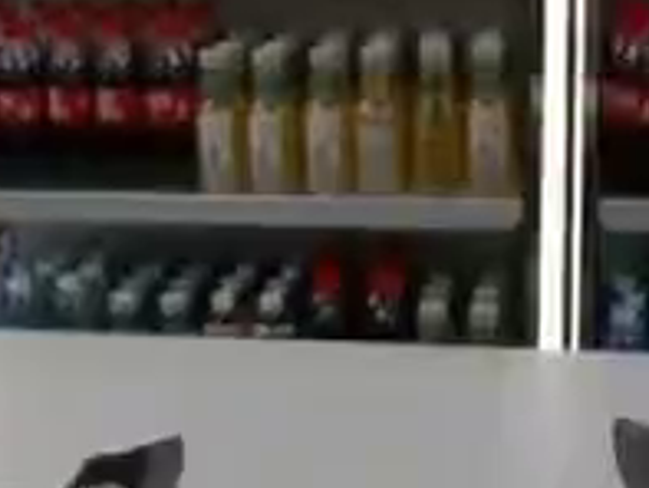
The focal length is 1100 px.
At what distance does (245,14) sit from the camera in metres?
1.672

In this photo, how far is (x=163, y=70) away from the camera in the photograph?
1.480m

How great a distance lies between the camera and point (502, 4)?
1.678 m

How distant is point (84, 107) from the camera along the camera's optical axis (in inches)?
58.93

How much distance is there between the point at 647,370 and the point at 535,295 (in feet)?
2.354

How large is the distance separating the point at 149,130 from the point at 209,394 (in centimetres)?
92.3

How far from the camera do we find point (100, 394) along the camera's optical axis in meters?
0.637

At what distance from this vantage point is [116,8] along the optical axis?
1564 mm

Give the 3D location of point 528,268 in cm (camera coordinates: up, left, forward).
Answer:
(-3.1, -25.8, 136.8)

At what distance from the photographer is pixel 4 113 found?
1521 mm

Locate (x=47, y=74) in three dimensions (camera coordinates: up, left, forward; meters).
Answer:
(0.232, 0.378, 1.511)

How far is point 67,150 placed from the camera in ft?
5.065

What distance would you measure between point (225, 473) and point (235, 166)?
969 mm

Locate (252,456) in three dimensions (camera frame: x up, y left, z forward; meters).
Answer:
(-0.105, 0.035, 0.546)

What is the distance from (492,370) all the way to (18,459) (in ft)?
0.894

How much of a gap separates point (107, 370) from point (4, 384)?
0.059m

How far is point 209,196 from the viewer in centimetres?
146.9
